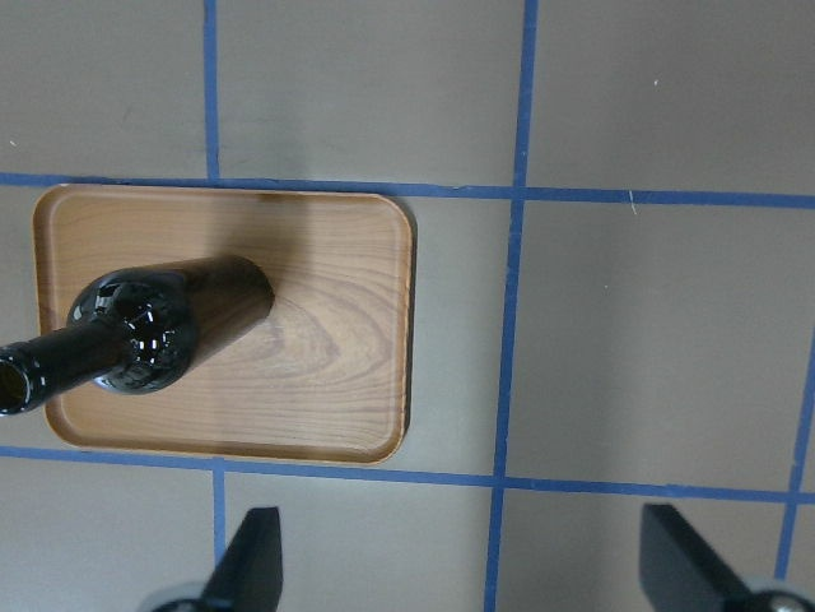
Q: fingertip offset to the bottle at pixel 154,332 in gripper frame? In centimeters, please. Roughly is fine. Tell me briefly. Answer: Move the gripper 15 centimetres left, 3 centimetres up and 16 centimetres forward.
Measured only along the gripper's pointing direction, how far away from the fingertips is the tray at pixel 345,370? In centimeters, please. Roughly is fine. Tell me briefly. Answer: Roughly 32 centimetres ahead of the tips.
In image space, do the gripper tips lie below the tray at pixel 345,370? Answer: Yes.
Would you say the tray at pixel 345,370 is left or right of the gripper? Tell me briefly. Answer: From what I can see, left.
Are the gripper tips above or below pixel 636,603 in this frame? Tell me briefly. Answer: The gripper tips appear above pixel 636,603 in the frame.
